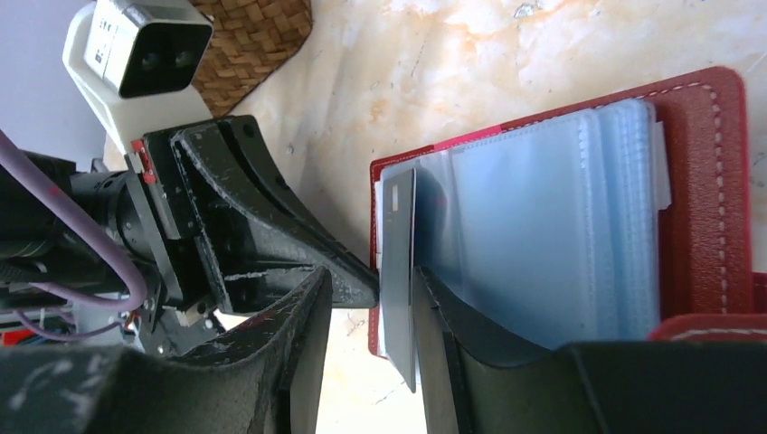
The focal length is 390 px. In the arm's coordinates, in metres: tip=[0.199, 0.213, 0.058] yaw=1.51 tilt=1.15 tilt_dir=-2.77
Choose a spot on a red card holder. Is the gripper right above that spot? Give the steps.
Red card holder: pixel (709, 291)
Where the gripper would land: (398, 272)
Offset right in the picture: about 0.098 m
Offset up in the picture: about -0.003 m
Picture right, in the arm's axes = (cos(yaw), sin(yaw)) = (cos(1.51), sin(1.51)) = (0.061, 0.998)
Picture up, in the arm's axes = (-sin(yaw), cos(yaw)) = (-0.998, 0.061)
Move = offset right * picture right + offset up * picture up = 0.098 * (0.061, 0.998) + (-0.003) * (-0.998, 0.061) = (0.009, 0.098) m
Goal = tip + move = (0.199, 0.213) + (0.009, 0.098) = (0.208, 0.311) m
Length of the move = sqrt(0.009^2 + 0.098^2) = 0.098 m
Lined up (within 0.02 m)? 0.098 >= 0.02, so no
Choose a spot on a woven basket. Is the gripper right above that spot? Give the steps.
Woven basket: pixel (262, 27)
Where the gripper would land: (398, 272)
Offset right in the picture: about -0.107 m
Offset up in the picture: about 0.150 m
Picture right, in the arm's axes = (cos(yaw), sin(yaw)) = (cos(1.51), sin(1.51)) = (0.061, 0.998)
Picture up, in the arm's axes = (-sin(yaw), cos(yaw)) = (-0.998, 0.061)
Move = offset right * picture right + offset up * picture up = -0.107 * (0.061, 0.998) + 0.150 * (-0.998, 0.061) = (-0.156, -0.098) m
Goal = tip + move = (0.199, 0.213) + (-0.156, -0.098) = (0.043, 0.115) m
Length of the move = sqrt((-0.156)^2 + (-0.098)^2) = 0.184 m
Lined up (within 0.02 m)? 0.184 >= 0.02, so no
